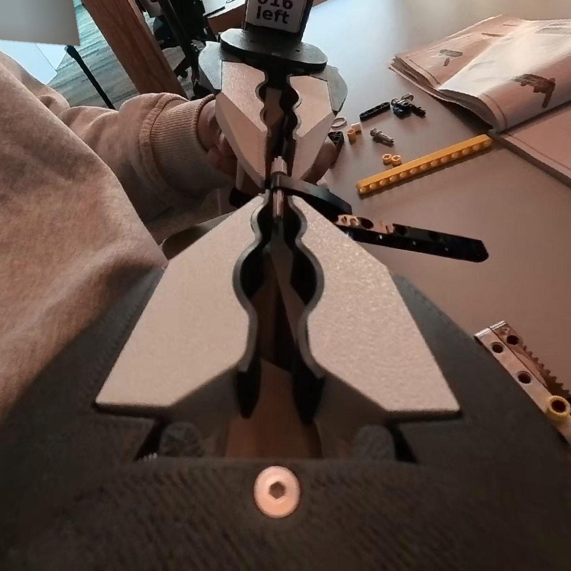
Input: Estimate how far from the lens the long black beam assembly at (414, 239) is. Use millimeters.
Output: Its depth is about 164 mm.
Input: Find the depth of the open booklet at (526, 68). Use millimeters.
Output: 275 mm.
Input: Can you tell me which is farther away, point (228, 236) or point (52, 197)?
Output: Farther: point (52, 197)
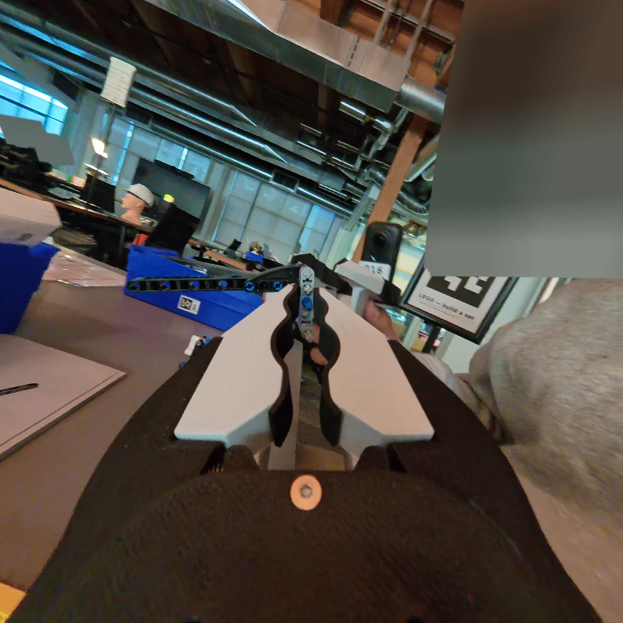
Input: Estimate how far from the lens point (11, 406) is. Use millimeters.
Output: Its depth is about 197 mm.
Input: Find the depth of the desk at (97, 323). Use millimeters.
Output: 379 mm.
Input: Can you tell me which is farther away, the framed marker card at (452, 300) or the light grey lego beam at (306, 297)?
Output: Farther: the framed marker card
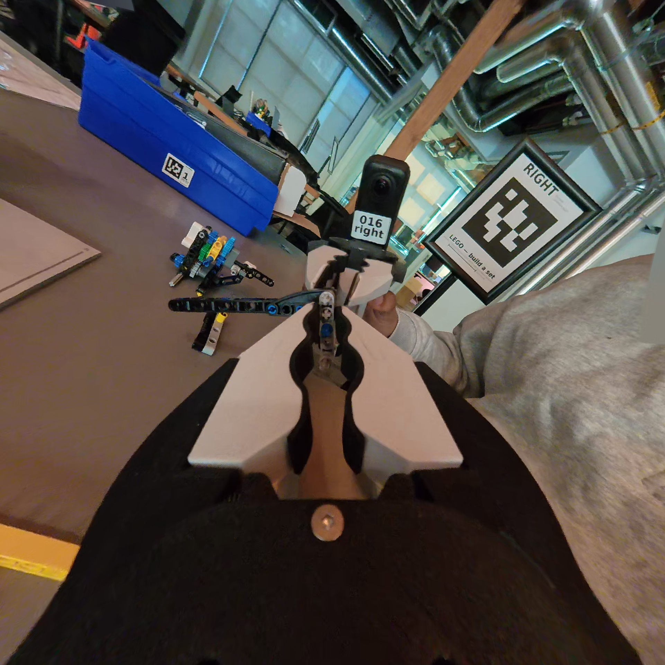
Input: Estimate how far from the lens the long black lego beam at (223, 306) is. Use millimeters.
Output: Its depth is about 169 mm.
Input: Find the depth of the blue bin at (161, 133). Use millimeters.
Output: 401 mm.
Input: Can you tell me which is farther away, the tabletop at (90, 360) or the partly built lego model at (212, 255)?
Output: Farther: the partly built lego model
